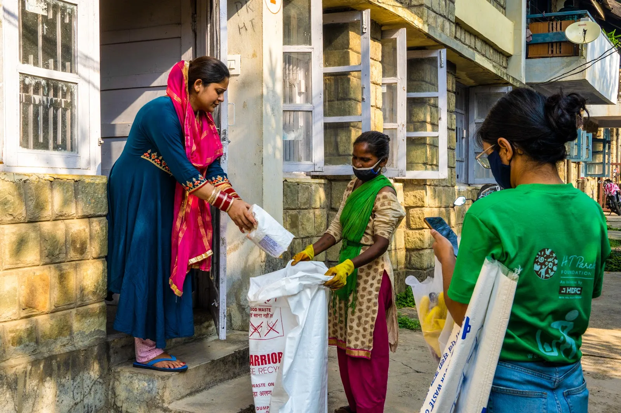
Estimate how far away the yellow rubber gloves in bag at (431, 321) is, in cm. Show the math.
Endpoints: (433, 292), (433, 354)
Physical span ≈ 20.8 cm
Span in pixels = 354 - 292 = 62 px
Focal length ≈ 640 px
Distance = focal length × physical span / span in pixels = 640 × 20.8 / 62 = 214.7 cm
